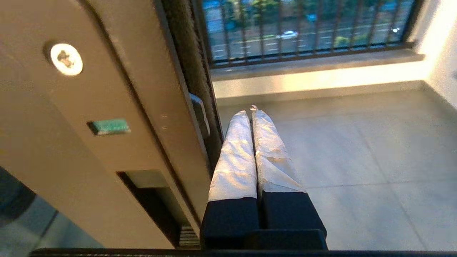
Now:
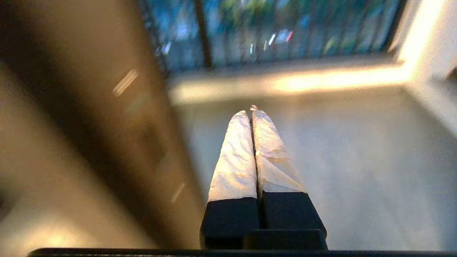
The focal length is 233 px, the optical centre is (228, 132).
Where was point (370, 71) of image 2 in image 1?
[386, 66]
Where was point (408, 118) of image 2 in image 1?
[431, 118]
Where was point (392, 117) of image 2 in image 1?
[411, 117]
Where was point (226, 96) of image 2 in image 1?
[228, 97]
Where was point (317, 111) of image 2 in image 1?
[328, 111]
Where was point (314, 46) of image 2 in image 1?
[323, 42]
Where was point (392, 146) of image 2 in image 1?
[414, 149]
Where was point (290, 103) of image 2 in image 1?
[297, 103]
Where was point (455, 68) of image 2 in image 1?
out of view
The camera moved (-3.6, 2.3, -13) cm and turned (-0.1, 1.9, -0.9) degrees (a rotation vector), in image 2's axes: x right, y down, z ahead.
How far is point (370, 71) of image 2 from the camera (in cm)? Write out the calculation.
Match in image 1: (386, 66)
Lens distortion: small
Without the rotation = (386, 66) rotated by (0.1, -1.9, 0.9) degrees = (376, 69)
Disparity in x = 376 - 370 = 6 px, too small to triangulate
Estimated depth ≈ 185.2 cm
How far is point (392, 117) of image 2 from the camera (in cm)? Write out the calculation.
Match in image 1: (411, 117)
Lens distortion: small
Without the rotation = (411, 117) rotated by (0.1, -1.9, 0.9) degrees = (399, 120)
Disparity in x = 399 - 392 = 7 px, too small to triangulate
Estimated depth ≈ 177.8 cm
